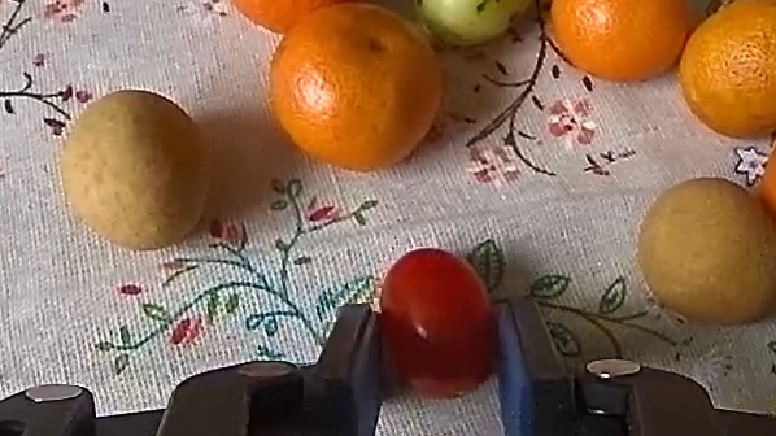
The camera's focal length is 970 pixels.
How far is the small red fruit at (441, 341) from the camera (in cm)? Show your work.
Actual size: about 2.5 cm
Edges: (423, 250), (452, 396)
Size in pixels = sqrt((452 - 423)^2 + (396 - 250)^2) = 149 px
Distance from the camera = focal length * actual size / size in pixels = 970 * 2.5 / 149 = 16.3 cm
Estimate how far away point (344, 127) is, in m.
0.175
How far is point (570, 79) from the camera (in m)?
0.210
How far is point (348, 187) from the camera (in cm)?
18.9
